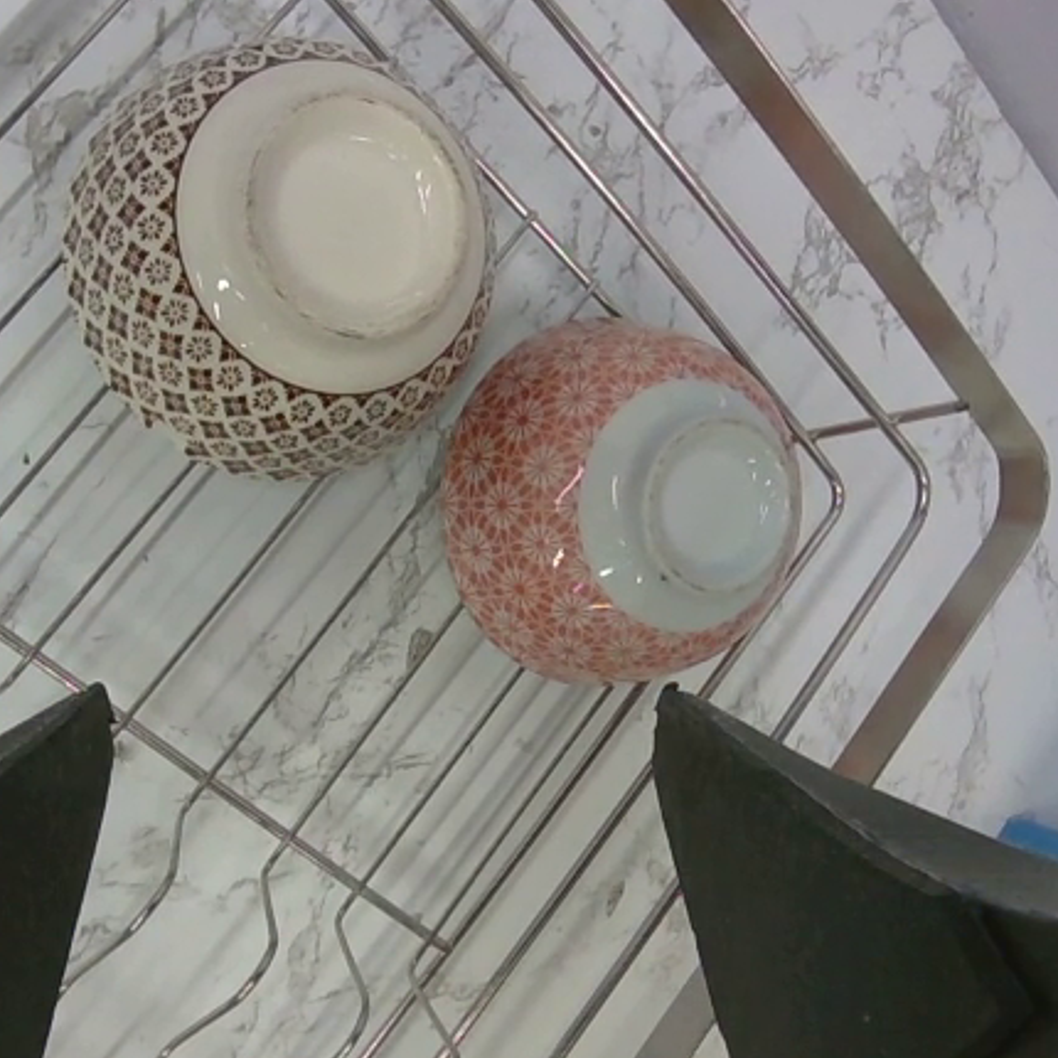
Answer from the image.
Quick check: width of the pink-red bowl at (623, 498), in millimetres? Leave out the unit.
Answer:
99
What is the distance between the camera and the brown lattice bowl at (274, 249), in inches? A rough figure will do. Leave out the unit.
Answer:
8
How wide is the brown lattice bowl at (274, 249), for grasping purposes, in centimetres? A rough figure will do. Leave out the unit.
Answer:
10
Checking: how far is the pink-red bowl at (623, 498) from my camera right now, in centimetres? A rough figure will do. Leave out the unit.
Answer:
26
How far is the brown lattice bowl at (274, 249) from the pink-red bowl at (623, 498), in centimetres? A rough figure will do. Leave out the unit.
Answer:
11
